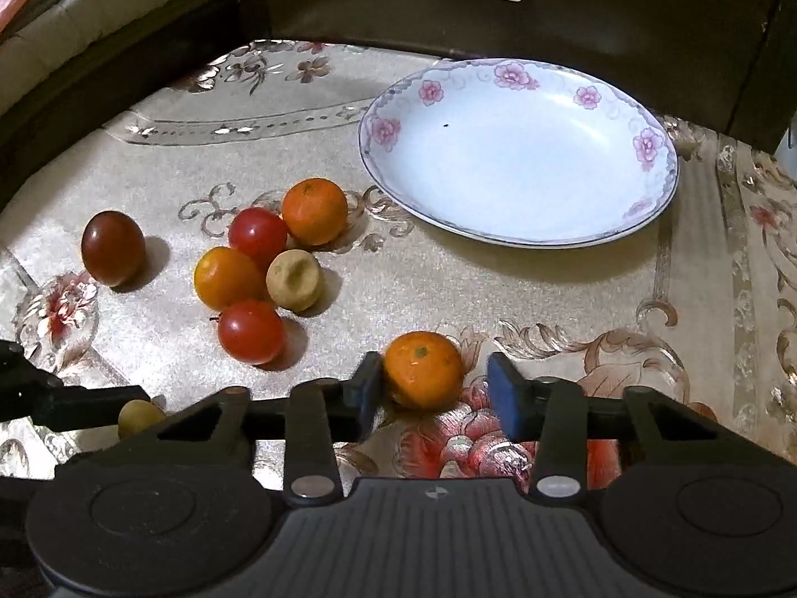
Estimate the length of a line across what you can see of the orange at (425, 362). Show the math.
Actual size ≈ 3.1 cm
Edges: (425, 331), (425, 411)
Size in the image = 411 - 331 = 80 px
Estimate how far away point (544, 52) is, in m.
0.294
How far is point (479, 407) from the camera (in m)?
0.159
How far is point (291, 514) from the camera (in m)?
0.049
